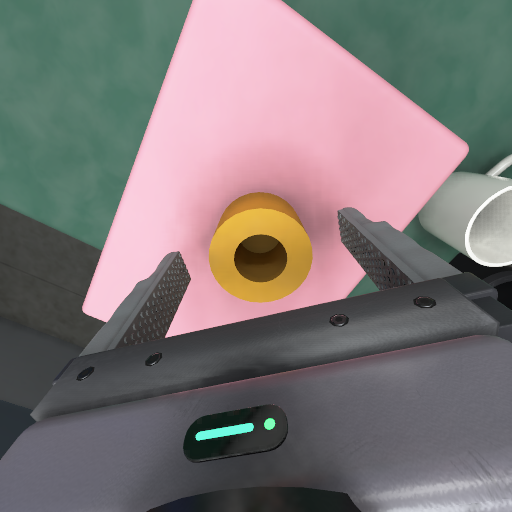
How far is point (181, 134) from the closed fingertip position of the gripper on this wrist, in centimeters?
9.9

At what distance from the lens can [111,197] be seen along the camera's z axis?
351 millimetres

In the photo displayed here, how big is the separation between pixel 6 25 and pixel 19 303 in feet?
4.667

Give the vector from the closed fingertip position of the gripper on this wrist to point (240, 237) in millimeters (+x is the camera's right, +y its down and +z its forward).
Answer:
(-13, -5, -13)

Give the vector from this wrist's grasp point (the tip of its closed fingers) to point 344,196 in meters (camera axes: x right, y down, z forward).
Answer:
(0.068, -0.041, 0.026)

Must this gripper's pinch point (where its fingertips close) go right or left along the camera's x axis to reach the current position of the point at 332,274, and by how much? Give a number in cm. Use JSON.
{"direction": "right", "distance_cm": 6.7}

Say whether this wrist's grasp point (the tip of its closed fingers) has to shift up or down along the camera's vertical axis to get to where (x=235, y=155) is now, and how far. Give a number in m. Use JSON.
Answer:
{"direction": "up", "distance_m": 0.068}

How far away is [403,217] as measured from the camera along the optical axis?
0.717 feet

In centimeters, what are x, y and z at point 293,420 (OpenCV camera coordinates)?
(0.7, 2.9, 4.7)

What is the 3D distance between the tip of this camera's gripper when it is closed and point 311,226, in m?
0.059

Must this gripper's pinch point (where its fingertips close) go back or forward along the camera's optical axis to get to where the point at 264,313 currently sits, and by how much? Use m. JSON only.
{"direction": "forward", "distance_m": 0.073}

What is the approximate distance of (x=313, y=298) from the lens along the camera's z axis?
0.252m

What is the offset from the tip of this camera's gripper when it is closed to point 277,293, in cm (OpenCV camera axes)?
(1.3, 3.4, 0.5)

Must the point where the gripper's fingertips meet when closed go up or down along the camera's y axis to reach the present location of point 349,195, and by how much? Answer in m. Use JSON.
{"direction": "up", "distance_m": 0.041}

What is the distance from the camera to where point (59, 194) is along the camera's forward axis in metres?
0.349

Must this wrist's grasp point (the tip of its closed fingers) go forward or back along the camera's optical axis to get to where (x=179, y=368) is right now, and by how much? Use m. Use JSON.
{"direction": "back", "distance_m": 0.119}

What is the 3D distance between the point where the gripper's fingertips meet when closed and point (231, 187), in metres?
0.057

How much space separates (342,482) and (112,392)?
5.5 centimetres

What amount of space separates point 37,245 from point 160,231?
127.9cm

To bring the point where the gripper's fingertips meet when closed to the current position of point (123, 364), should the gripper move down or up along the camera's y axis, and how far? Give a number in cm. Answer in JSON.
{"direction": "down", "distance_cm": 3.7}
